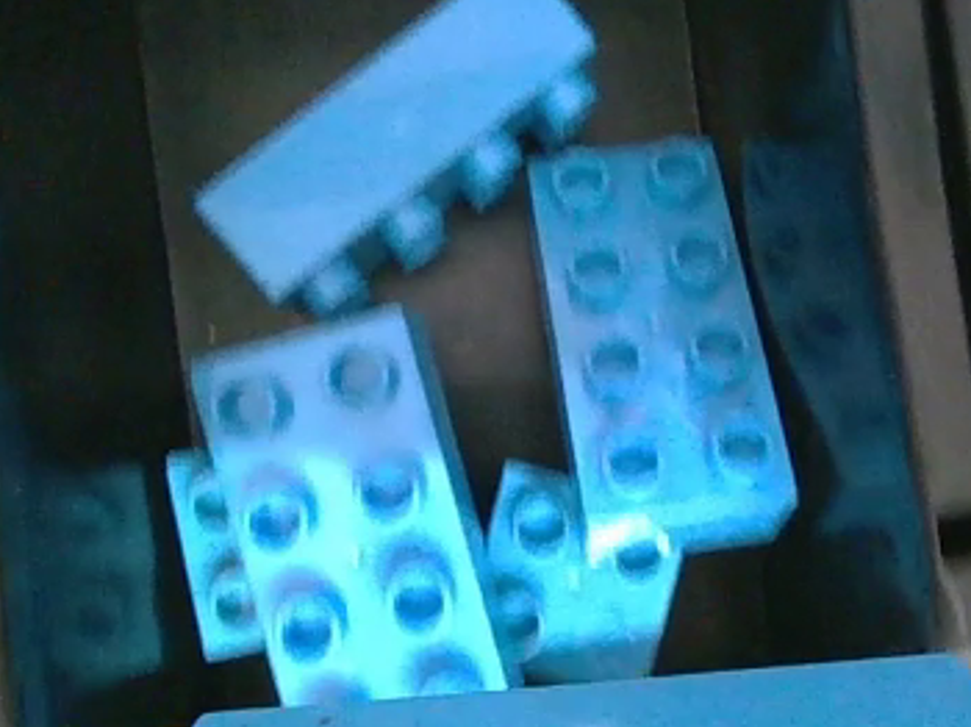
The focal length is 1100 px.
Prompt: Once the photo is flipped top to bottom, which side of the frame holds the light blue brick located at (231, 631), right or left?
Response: left

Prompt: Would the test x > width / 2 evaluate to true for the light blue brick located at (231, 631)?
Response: no

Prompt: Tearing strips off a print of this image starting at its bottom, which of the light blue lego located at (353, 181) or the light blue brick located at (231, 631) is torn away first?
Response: the light blue brick

